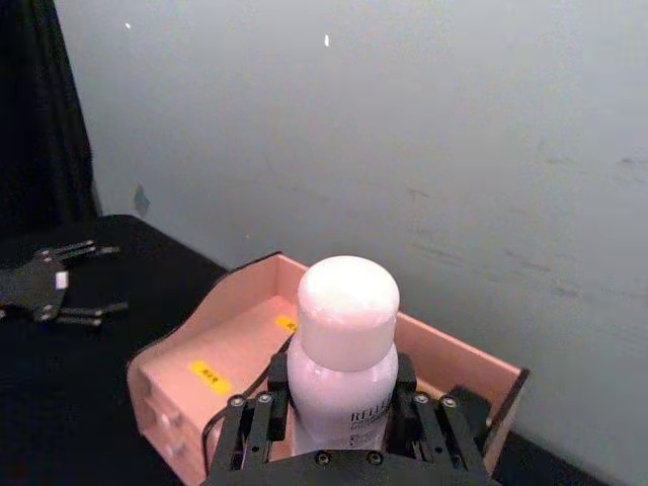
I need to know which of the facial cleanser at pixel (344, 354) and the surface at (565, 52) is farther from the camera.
That would be the surface at (565, 52).
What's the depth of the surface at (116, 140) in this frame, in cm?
83.3 centimeters from the camera.
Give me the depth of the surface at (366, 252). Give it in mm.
Close to 492 millimeters.
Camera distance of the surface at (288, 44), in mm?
Approximately 468 millimeters.
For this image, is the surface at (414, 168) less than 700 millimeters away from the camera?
Yes.
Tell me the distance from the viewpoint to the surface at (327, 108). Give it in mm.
461 millimeters from the camera.
